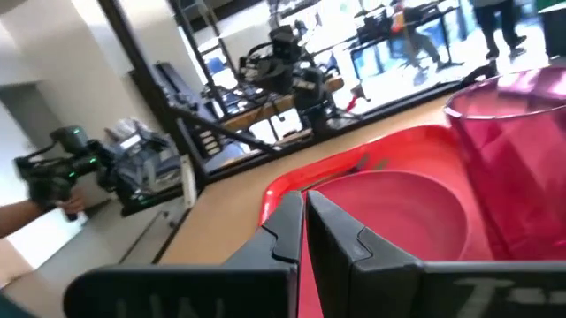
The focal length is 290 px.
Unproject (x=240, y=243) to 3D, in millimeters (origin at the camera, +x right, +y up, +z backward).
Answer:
(-65, -139, -474)

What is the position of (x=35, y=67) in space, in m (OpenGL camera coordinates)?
(-2.679, 1.005, -3.122)

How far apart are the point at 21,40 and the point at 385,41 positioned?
415.2 cm

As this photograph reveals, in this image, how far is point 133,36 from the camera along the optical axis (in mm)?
700

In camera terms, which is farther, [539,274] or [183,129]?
[183,129]

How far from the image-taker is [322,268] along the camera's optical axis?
0.270 feet

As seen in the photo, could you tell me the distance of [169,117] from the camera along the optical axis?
758 millimetres

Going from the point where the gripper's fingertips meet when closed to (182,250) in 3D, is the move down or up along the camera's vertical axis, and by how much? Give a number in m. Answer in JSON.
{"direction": "down", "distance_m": 0.152}

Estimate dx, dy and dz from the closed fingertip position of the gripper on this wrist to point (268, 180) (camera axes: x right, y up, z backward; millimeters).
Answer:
(-38, -32, -570)

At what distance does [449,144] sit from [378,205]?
0.189 m

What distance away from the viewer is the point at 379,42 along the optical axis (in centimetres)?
364.2

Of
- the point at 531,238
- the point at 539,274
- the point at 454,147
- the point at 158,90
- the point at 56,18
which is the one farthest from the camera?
the point at 56,18

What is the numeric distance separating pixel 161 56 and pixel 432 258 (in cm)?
360.6

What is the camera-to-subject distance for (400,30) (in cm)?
364.9

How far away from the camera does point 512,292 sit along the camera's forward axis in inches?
1.40

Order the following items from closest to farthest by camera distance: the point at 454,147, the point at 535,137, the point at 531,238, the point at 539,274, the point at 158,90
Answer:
1. the point at 539,274
2. the point at 535,137
3. the point at 531,238
4. the point at 454,147
5. the point at 158,90

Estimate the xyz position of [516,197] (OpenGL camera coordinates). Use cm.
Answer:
(16.4, -2.7, -19.8)

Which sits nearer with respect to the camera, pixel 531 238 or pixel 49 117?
pixel 531 238

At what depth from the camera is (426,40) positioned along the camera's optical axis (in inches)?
145.20

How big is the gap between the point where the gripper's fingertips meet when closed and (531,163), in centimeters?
17.0

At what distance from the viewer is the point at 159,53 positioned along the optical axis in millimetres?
3285

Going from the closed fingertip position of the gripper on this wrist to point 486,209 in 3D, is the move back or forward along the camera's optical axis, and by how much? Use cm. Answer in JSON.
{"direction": "forward", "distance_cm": 11.1}

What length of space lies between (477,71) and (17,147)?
3882 millimetres

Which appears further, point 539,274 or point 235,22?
point 235,22

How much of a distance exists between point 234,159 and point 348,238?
85.1cm

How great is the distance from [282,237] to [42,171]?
88.5cm

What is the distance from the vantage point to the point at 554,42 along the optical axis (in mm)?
3018
